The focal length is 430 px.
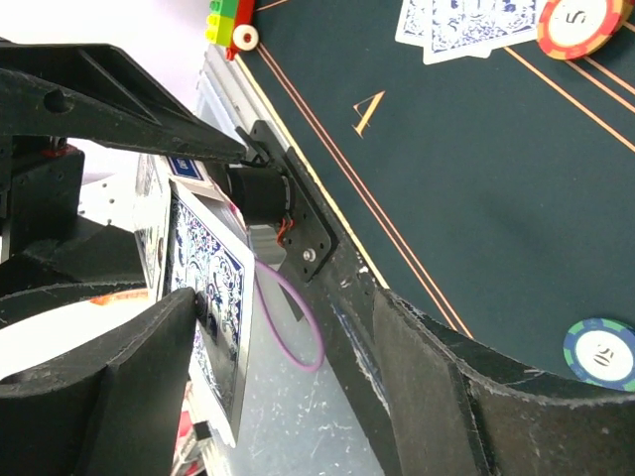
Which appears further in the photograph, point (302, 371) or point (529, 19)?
point (302, 371)

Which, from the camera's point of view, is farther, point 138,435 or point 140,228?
point 140,228

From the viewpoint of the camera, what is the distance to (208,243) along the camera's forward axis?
12.7 cm

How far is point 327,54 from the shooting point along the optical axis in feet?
1.359

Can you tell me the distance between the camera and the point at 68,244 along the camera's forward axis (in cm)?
19.7

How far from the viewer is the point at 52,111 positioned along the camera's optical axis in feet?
0.464

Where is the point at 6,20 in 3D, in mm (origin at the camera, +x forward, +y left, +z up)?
(474, 361, 253)

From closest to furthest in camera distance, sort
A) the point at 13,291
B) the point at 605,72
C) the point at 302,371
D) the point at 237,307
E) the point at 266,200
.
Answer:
the point at 237,307 → the point at 13,291 → the point at 605,72 → the point at 266,200 → the point at 302,371

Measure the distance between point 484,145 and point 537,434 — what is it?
269 mm

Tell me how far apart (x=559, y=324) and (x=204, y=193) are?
22.5 cm

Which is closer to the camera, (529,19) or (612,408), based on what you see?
(612,408)

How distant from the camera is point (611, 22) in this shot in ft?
0.716

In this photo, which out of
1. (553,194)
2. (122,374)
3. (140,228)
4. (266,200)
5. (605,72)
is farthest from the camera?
(266,200)

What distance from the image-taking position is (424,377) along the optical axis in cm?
9.3

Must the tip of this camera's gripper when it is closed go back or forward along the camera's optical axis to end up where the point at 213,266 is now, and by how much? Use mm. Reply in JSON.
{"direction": "back", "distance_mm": 24}

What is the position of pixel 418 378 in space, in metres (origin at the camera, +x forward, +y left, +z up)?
(0.097, -0.022, -0.031)

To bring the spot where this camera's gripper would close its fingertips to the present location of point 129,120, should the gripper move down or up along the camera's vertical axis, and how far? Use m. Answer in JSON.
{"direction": "up", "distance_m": 0.073}

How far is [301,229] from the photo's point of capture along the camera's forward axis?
0.460 m

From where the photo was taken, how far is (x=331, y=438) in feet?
1.465

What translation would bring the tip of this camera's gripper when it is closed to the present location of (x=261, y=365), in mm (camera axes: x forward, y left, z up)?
(410, 62, -139)

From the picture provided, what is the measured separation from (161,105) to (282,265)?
12.79 inches

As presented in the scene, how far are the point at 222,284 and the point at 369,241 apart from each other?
279 mm

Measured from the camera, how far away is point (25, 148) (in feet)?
0.563

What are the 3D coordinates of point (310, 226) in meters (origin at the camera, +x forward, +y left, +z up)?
(0.446, 0.009, 0.012)

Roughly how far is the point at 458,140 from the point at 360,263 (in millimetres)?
141

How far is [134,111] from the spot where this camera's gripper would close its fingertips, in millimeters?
106

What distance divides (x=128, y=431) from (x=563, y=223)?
10.10 inches
